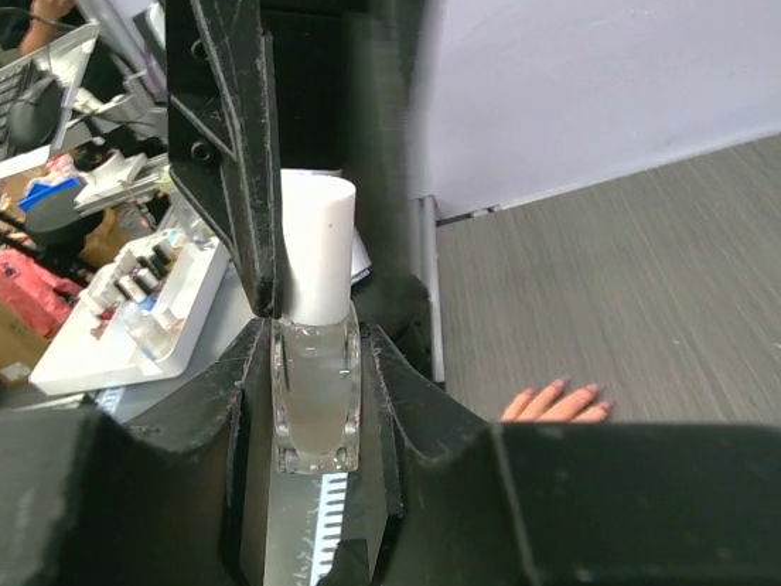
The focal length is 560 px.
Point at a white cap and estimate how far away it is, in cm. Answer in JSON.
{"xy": [317, 203], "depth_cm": 11.5}
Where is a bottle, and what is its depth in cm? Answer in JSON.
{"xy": [317, 394], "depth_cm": 12.6}
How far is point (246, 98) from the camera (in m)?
0.126
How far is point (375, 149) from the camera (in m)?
0.135
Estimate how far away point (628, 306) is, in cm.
54.6
